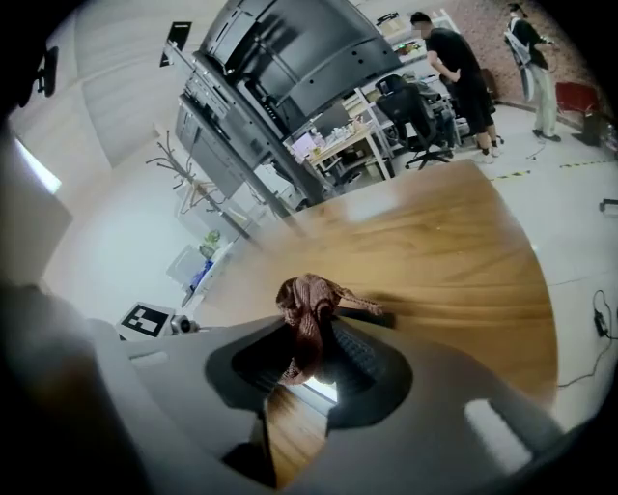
> Is the cloth at (307, 300) nearer to the camera than the spot at (266, 193), or the other way round?
cloth at (307, 300)
> Determine the distance from the cloth at (307, 300) to the spot at (290, 321). Answer in centimetres. Digits only.
2
> quick check: the spot at (290, 321) or the spot at (278, 184) closer to cam?
spot at (290, 321)
> What's the z-distance of the spot at (399, 153) from the camera (centimetres)? Digits only.
217
